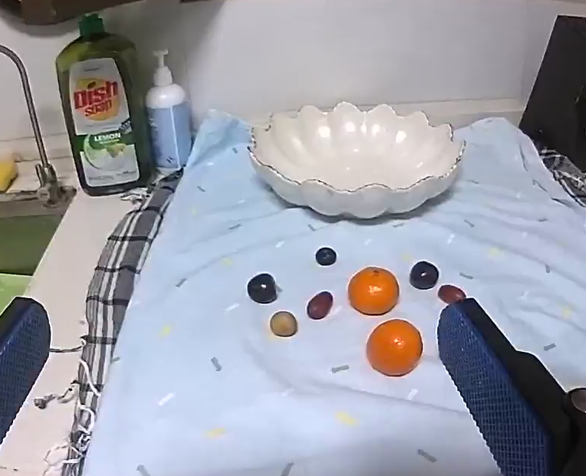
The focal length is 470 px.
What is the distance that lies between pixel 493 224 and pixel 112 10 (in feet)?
1.970

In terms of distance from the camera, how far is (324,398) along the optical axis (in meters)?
0.344

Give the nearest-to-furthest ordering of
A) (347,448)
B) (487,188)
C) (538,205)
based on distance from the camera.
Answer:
(347,448), (538,205), (487,188)

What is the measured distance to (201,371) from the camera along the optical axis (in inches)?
14.52

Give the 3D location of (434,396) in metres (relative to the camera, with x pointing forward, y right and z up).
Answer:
(0.345, 0.112, -0.126)

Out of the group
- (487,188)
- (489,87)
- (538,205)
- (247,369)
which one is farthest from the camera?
(489,87)

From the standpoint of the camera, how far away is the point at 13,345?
0.291ft

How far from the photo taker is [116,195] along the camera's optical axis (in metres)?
0.633

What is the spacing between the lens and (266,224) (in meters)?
0.555

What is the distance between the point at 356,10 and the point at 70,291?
0.557 meters

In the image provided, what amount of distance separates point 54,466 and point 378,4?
2.318 ft

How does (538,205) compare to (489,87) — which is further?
(489,87)

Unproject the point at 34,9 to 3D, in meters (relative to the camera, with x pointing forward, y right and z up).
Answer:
(0.377, -0.257, 0.223)

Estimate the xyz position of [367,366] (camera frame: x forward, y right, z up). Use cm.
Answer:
(37.7, 6.2, -10.6)

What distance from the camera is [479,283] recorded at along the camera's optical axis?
45.0 cm

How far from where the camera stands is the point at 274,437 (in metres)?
0.316

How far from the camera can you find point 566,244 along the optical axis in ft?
1.600

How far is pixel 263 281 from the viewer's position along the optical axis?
0.442 meters

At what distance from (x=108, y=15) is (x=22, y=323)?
642 mm

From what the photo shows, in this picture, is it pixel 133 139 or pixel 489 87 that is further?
pixel 489 87

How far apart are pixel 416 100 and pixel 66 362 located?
64.9 cm

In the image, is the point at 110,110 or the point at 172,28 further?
the point at 172,28

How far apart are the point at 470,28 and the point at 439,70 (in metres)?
0.091
